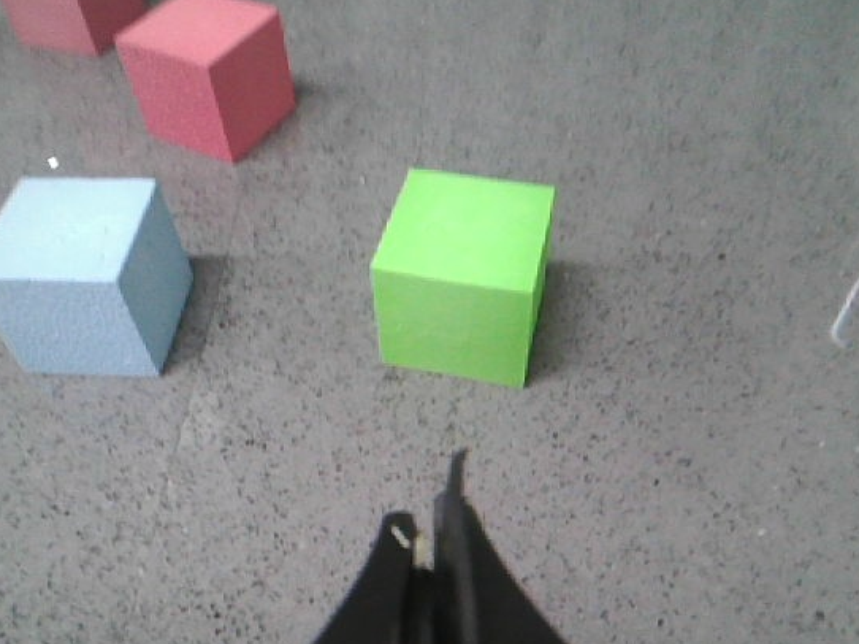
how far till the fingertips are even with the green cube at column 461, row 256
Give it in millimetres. The axial distance from the jaws to the green cube at column 461, row 256 is 188 millimetres.
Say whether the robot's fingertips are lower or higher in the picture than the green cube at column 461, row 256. The robot's fingertips are lower in the picture.
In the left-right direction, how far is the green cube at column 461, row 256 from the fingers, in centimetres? The sideways correction needed to align the end effector with the green cube at column 461, row 256 is 1.2 centimetres right.
